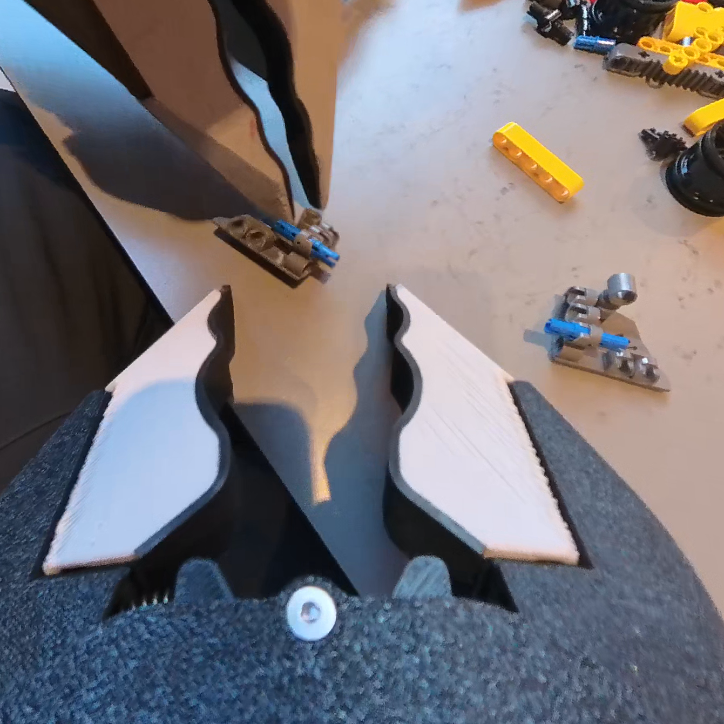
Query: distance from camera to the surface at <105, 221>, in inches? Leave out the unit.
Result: 6.0
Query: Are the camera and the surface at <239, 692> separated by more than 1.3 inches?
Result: yes
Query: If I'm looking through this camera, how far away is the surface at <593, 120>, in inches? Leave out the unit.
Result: 7.6
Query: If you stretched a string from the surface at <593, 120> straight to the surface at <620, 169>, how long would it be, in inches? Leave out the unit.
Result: 1.0
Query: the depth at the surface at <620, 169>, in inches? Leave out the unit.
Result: 7.3
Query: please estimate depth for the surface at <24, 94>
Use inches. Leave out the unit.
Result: 6.3
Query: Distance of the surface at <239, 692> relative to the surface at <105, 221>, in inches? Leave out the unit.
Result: 6.4
